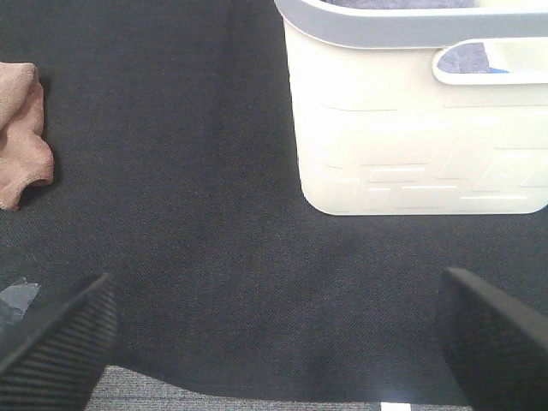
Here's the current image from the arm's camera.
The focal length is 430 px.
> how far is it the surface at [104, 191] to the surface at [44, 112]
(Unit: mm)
They're about 134mm apart.
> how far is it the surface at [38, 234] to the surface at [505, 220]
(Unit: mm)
They're about 406mm apart.
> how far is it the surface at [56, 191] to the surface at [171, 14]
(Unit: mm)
They're about 275mm apart.
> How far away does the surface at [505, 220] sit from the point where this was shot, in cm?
About 36.8cm.
